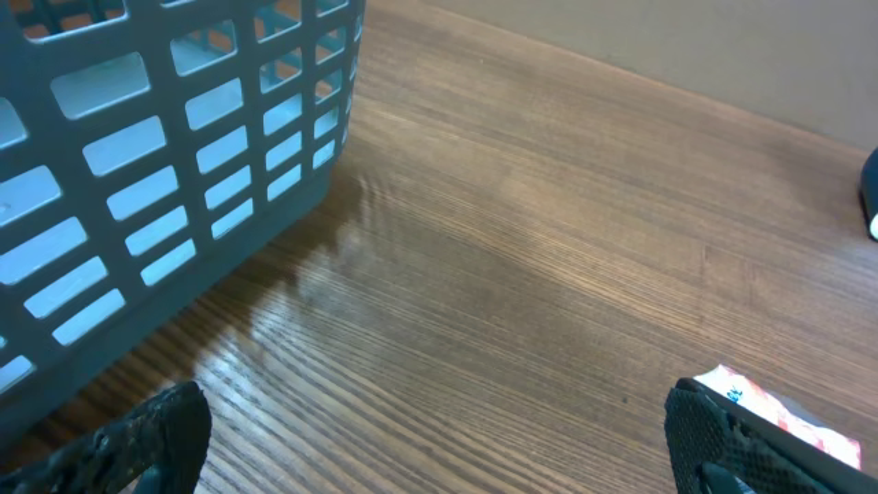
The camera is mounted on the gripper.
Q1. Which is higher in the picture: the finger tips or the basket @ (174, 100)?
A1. the basket @ (174, 100)

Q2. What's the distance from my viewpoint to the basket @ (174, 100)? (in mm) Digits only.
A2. 153

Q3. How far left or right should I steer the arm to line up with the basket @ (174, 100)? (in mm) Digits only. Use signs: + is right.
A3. -91

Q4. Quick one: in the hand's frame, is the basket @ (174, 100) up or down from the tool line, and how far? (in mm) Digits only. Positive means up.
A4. 51

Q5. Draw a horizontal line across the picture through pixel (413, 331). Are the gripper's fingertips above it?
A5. no

